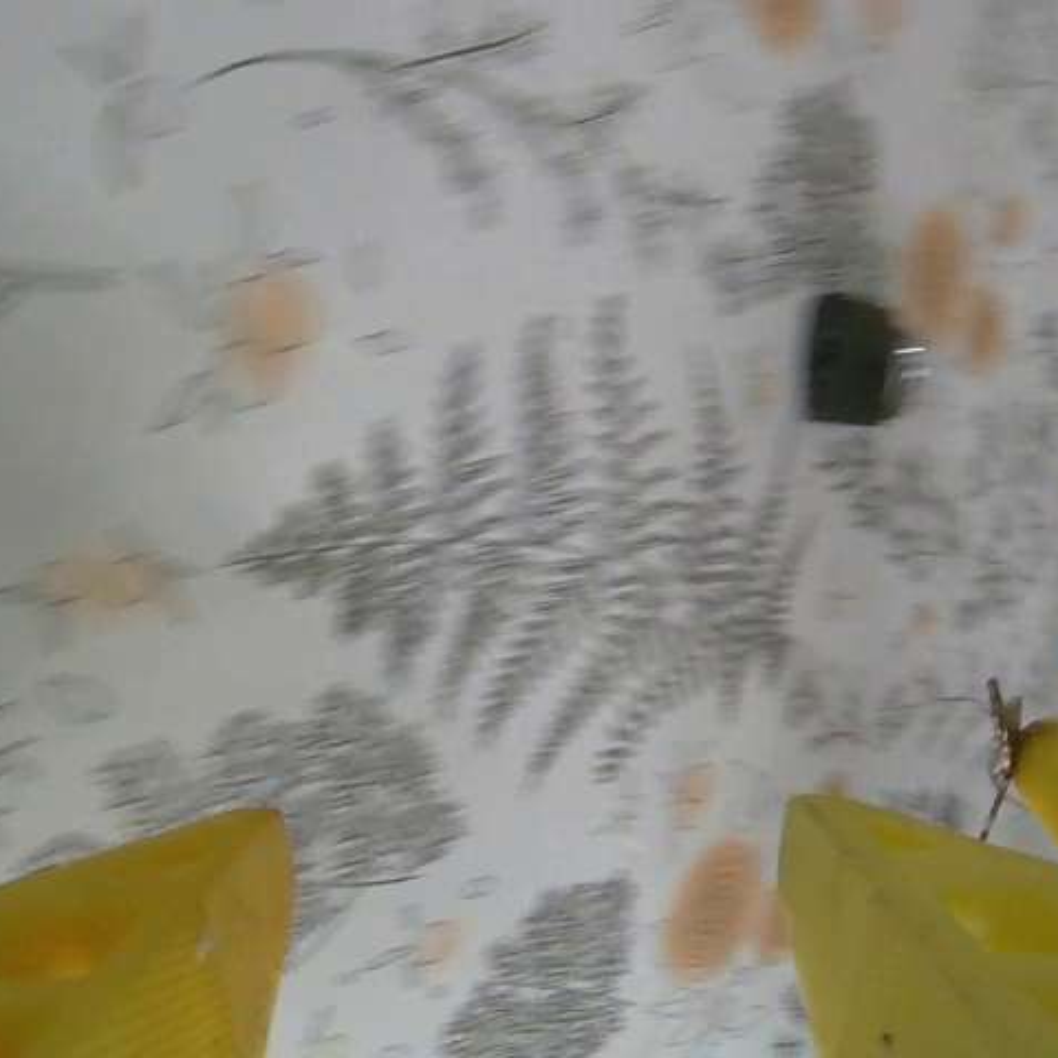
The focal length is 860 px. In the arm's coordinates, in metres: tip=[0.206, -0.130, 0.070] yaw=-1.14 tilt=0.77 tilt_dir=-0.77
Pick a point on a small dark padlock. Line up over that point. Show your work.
Small dark padlock: at (862, 362)
Spot straight below the gripper: (284, 692)
Gap right in the picture ≈ 0.149 m
Gap up in the picture ≈ 0.049 m
Picture right, in the arm's axes = (cos(yaw), sin(yaw)) = (cos(-1.14), sin(-1.14)) = (0.418, -0.909)
Picture up, in the arm's axes = (-sin(yaw), cos(yaw)) = (0.909, 0.418)
Move = gap right × picture right + gap up × picture up = 0.149 × (0.418, -0.909) + 0.049 × (0.909, 0.418) = (0.107, -0.115) m
New position = tip + move = (0.206, -0.130) + (0.107, -0.115) = (0.313, -0.245) m
Distance to move = √(0.107² + (-0.115)²) = 0.157 m
Lined up before moving (within 0.02 m)? 0.157 ≥ 0.02, so no
